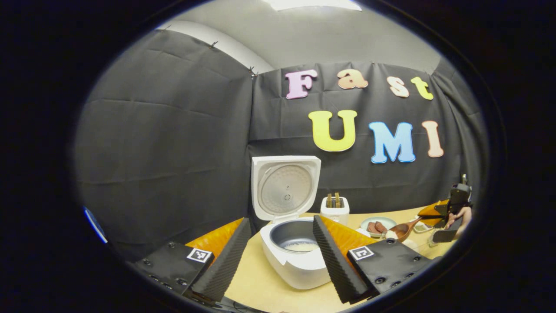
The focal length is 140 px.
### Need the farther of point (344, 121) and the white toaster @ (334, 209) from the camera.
point (344, 121)

